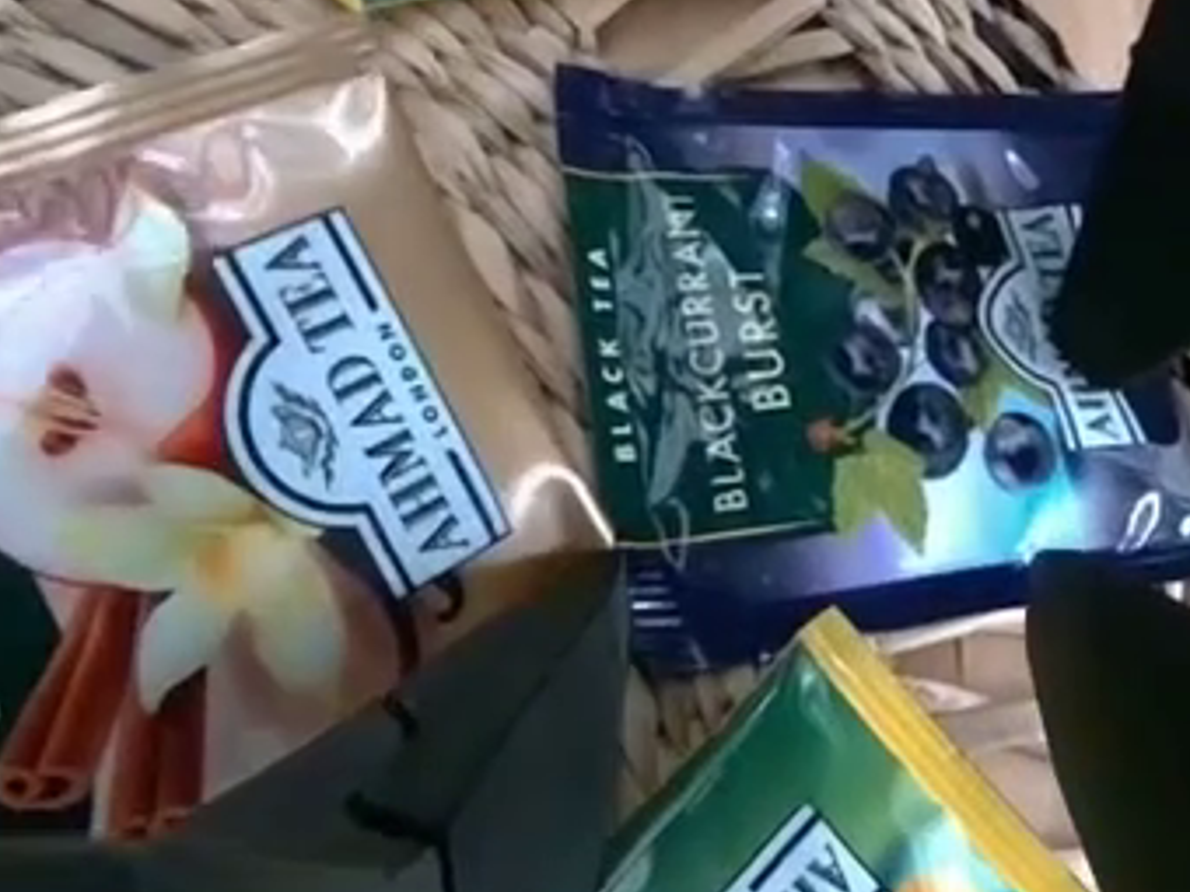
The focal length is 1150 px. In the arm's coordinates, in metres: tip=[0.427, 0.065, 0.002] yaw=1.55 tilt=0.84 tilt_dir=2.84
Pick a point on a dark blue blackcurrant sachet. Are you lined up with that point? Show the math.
Dark blue blackcurrant sachet: pixel (820, 344)
Going straight down, the gripper lands at: (835, 603)
Error right in the picture ≈ -0.002 m
Error up in the picture ≈ 0.027 m
Picture right, in the arm's axes = (cos(yaw), sin(yaw)) = (cos(1.55), sin(1.55)) = (0.021, 1.000)
Picture up, in the arm's axes = (-sin(yaw), cos(yaw)) = (-1.000, 0.021)
Move = error right × picture right + error up × picture up = -0.002 × (0.021, 1.000) + 0.027 × (-1.000, 0.021) = (-0.027, -0.001) m
Target = tip + move = (0.427, 0.065) + (-0.027, -0.001) = (0.400, 0.064) m
Length of the move = √((-0.027)² + (-0.001)²) = 0.027 m
Lined up (within 0.02 m)? 0.027 ≥ 0.02, so no
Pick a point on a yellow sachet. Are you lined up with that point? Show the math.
Yellow sachet: pixel (820, 855)
Going straight down, the gripper lands at: (835, 603)
Error right in the picture ≈ -0.004 m
Error up in the picture ≈ -0.023 m
Picture right, in the arm's axes = (cos(yaw), sin(yaw)) = (cos(1.55), sin(1.55)) = (0.021, 1.000)
Picture up, in the arm's axes = (-sin(yaw), cos(yaw)) = (-1.000, 0.021)
Move = error right × picture right + error up × picture up = -0.004 × (0.021, 1.000) + (-0.023) × (-1.000, 0.021) = (0.023, -0.004) m
Target = tip + move = (0.427, 0.065) + (0.023, -0.004) = (0.450, 0.061) m
Length of the move = √(0.023² + (-0.004)²) = 0.023 m
Lined up (within 0.02 m)? 0.023 ≥ 0.02, so no
